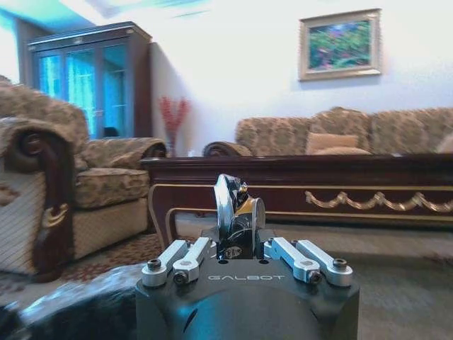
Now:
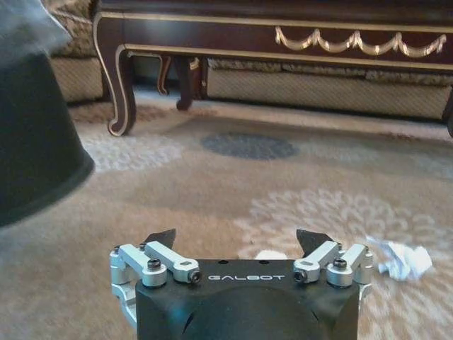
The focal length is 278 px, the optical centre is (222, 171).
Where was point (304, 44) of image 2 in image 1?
[333, 203]
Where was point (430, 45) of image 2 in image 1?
[451, 201]
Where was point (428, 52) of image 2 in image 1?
[451, 207]
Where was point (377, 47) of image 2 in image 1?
[402, 204]
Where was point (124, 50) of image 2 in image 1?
[174, 210]
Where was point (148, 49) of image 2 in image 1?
[195, 209]
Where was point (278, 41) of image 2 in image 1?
[309, 201]
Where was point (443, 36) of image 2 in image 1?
out of view
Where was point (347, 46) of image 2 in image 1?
[374, 204]
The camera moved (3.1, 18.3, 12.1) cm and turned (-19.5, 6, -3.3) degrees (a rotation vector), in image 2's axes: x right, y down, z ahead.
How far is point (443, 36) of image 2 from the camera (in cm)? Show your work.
In image 1: out of view, so can't triangulate
Depth by eye ≈ 74.1 cm
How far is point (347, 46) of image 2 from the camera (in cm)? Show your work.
In image 1: (374, 204)
Lens distortion: small
Corrected for the turn = (374, 204) rotated by (19.5, -6, 3.3) degrees = (340, 117)
Disparity in y = 117 − 46 = 71 px
Pixels from centre = 117 − 171 = -54 px
Depth = (focal length × move down − pixels from centre × move ahead) / disparity = (278 × 18.3 − (-54) × 12.1) / 71 = (5087.4 − (-653.4)) / 71 = 5740.8 / 71 = 80.9 cm
